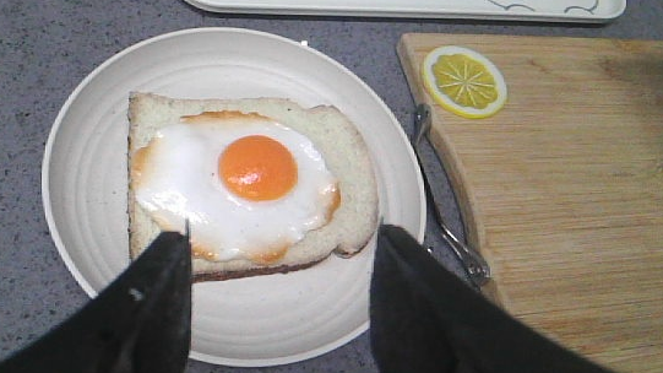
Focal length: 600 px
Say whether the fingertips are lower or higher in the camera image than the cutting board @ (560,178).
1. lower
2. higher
1.
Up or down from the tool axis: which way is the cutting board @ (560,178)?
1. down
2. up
1.
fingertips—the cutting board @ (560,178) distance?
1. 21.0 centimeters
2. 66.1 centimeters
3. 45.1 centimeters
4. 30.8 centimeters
4.
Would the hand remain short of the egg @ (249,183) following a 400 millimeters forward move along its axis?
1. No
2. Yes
1.
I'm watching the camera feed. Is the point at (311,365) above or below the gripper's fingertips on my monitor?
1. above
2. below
2.
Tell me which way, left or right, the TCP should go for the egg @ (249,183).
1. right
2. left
2.
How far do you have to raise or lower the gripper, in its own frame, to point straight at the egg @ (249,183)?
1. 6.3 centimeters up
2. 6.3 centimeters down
2.
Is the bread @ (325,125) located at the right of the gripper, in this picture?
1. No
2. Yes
2.
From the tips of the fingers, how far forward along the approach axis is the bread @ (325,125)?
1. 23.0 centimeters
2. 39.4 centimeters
1.
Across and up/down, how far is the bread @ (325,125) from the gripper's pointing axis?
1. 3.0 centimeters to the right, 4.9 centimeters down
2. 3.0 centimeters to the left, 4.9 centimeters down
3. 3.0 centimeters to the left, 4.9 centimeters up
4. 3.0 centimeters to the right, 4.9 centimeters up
1.
